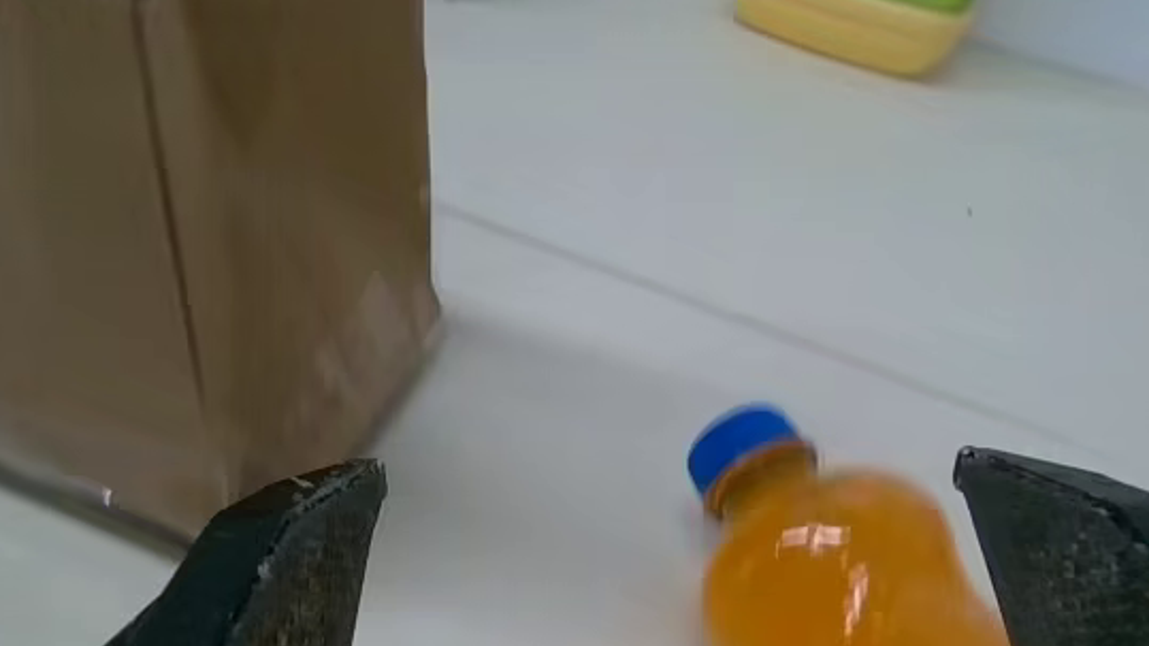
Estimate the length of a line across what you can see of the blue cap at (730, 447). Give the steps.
Actual size ≈ 2.7 cm
Opposite edges: (689, 469), (785, 418)
Size in the image = √((785 − 689)² + (469 − 418)²) = 109 px
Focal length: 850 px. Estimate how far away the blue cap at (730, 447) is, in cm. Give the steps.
Distance from the camera = focal length × actual size / size in the image = 850 × 2.7 / 109 = 21.1 cm
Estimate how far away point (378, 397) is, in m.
0.239
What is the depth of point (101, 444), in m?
0.186
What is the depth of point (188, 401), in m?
0.166
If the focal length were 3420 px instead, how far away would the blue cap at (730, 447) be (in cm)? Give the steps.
Distance from the camera = focal length × actual size / size in the image = 3420 × 2.7 / 109 = 84.7 cm
